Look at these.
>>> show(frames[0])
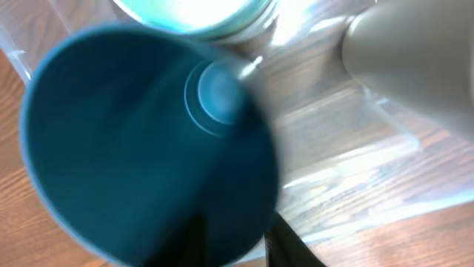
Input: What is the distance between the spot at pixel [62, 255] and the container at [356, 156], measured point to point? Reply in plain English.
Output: ~0.422m
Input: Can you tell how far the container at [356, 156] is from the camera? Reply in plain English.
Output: That's 0.248m.
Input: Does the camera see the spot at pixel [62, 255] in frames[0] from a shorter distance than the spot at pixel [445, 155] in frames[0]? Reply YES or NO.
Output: NO
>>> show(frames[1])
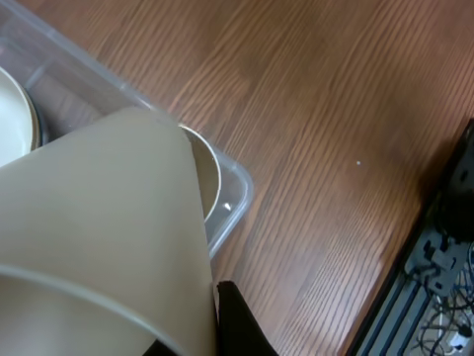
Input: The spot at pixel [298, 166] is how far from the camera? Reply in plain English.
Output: Looks like 0.440m.
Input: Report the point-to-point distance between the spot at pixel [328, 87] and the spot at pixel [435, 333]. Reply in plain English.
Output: My estimate is 0.352m.
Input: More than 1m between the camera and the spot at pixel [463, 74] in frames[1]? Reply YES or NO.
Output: NO
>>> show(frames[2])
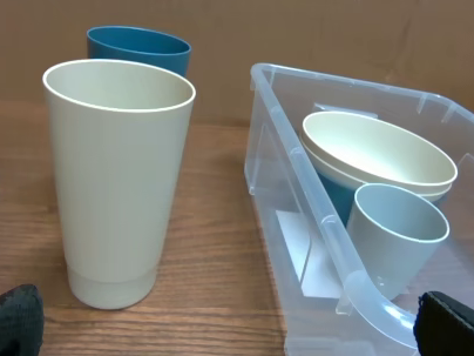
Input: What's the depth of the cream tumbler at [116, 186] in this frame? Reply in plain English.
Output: Estimated at 0.222m.
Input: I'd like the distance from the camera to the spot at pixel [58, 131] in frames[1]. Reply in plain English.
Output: Around 0.389m.
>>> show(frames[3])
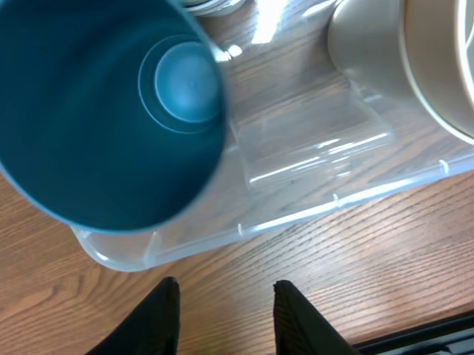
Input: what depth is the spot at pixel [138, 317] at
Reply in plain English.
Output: I'd estimate 0.067m.
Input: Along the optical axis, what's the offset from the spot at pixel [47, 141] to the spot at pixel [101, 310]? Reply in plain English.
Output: Estimated 0.231m.
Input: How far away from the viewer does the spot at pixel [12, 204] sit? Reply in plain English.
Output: Somewhere near 0.323m.
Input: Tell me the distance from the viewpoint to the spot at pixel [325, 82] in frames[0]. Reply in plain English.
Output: Depth: 0.229m.
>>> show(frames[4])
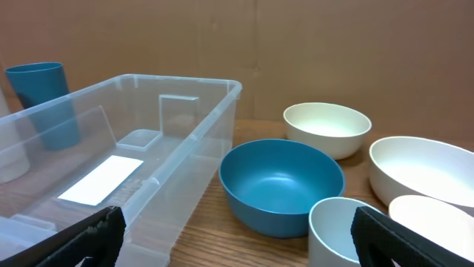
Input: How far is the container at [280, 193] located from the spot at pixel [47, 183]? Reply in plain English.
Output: approx 0.363m
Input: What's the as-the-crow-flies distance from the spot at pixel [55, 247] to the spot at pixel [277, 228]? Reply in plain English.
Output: That's roughly 0.250m.
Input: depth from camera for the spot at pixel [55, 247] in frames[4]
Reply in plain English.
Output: It's about 0.062m away.
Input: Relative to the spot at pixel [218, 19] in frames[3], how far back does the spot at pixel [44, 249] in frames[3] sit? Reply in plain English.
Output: Something like 0.087m.
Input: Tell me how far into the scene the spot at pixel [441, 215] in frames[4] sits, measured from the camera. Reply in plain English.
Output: It's 0.239m away.
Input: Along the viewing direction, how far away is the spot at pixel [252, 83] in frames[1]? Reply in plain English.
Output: About 0.440m from the camera.
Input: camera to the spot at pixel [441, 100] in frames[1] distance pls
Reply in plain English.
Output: 0.486m, roughly.
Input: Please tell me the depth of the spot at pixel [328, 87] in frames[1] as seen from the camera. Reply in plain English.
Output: 0.458m from the camera.
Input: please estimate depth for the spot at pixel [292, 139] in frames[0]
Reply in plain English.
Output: Close to 0.250m.
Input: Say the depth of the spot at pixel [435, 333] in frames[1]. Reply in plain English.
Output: It's about 0.428m away.
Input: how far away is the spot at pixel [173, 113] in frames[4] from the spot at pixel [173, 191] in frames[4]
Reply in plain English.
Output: 0.298m or so.
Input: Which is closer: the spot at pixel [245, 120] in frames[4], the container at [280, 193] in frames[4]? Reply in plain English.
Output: the container at [280, 193] in frames[4]
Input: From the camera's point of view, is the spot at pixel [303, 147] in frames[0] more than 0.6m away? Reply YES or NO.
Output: NO
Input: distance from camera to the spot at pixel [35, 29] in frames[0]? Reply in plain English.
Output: That's 0.254m.
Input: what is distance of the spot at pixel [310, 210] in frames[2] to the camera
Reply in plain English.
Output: It's 0.223m away.
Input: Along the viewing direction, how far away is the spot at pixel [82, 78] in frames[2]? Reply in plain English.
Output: Depth: 0.249m.
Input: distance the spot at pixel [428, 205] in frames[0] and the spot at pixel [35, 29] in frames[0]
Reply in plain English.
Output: Looks like 0.458m.
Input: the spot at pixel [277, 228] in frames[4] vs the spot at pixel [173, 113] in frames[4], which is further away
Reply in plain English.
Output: I think the spot at pixel [173, 113] in frames[4].
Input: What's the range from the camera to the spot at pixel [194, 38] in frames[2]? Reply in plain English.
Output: I'd say 0.546m.
